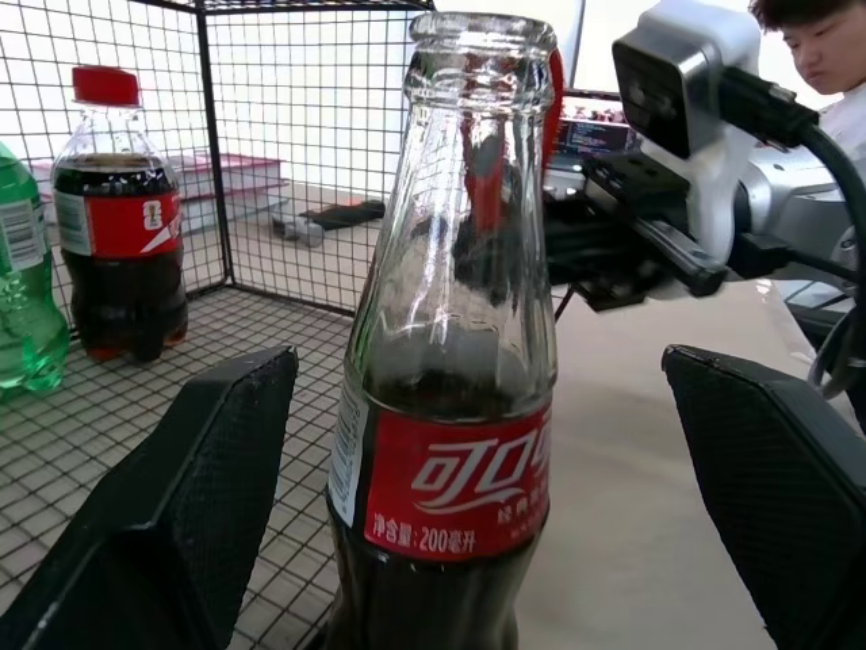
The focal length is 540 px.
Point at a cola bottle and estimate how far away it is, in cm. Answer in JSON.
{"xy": [437, 480], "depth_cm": 10.9}
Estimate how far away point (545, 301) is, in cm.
11.8
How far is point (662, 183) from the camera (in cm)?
20.3
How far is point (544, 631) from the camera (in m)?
0.18
